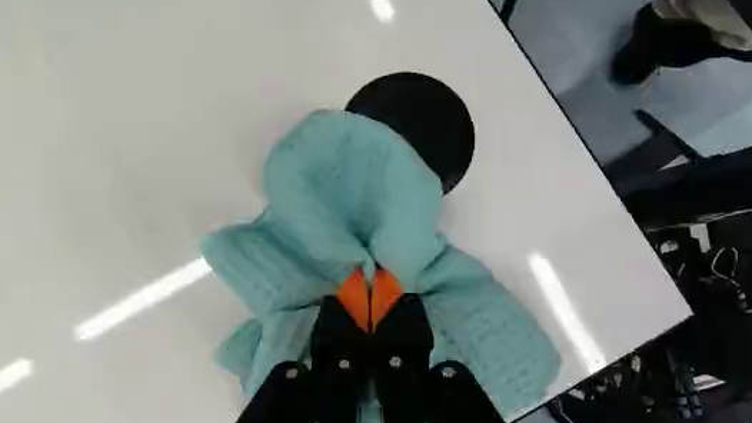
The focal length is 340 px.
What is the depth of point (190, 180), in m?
0.231
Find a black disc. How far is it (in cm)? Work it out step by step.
Location: (429, 120)
Endpoints: (374, 79), (471, 160)
Span in pixels = sqrt((471 - 374)^2 + (160 - 79)^2) = 126 px
Actual span ≈ 8.3 cm
Depth = focal length * actual span / span in pixels = 340 * 8.3 / 126 = 22.4 cm
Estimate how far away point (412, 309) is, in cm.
14.2
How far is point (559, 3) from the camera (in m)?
1.001
